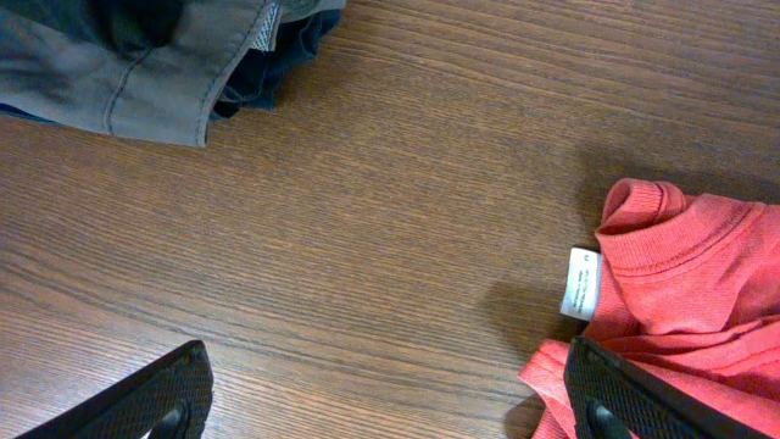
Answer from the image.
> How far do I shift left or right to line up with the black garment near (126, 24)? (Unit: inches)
3.8 left
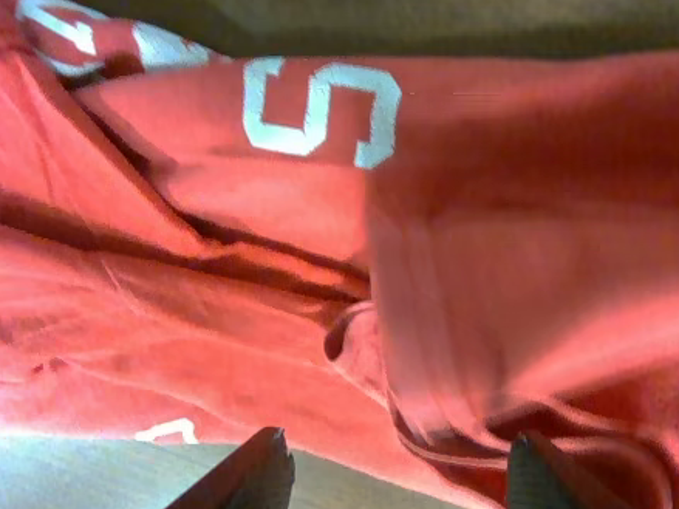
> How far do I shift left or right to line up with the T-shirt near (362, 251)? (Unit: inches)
0.5 left
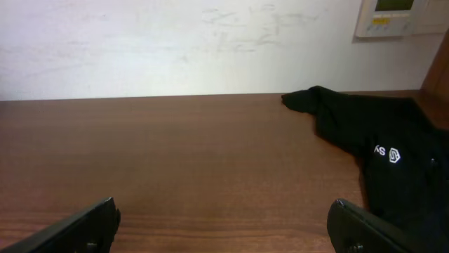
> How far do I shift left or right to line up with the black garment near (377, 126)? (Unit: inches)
11.4 right
